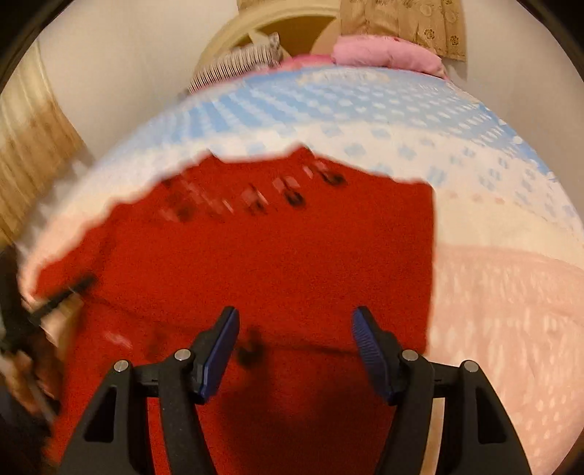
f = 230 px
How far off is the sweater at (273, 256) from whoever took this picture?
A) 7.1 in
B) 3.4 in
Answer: A) 7.1 in
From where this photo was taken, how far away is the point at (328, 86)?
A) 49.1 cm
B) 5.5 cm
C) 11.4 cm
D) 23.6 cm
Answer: A) 49.1 cm
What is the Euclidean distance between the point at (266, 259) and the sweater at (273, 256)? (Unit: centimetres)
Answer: 0.6 cm.
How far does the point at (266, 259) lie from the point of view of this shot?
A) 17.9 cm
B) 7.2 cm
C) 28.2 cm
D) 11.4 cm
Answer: A) 17.9 cm
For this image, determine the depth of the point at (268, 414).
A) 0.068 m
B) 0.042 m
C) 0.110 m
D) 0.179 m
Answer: C) 0.110 m
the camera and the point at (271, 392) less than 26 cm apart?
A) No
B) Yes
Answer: B) Yes
